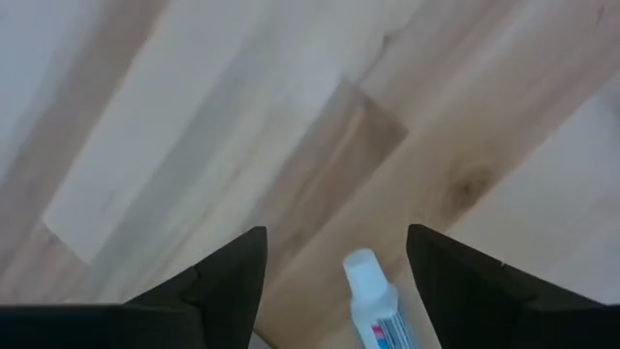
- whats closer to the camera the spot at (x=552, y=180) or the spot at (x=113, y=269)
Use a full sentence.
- The spot at (x=552, y=180) and the spot at (x=113, y=269) differ in depth, and the closer of them is the spot at (x=552, y=180).
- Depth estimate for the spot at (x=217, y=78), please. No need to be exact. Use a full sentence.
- Looking through the camera, the spot at (x=217, y=78) is about 15cm away.
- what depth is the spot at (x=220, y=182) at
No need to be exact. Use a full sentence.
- In this image, the depth of the spot at (x=220, y=182) is roughly 16cm.
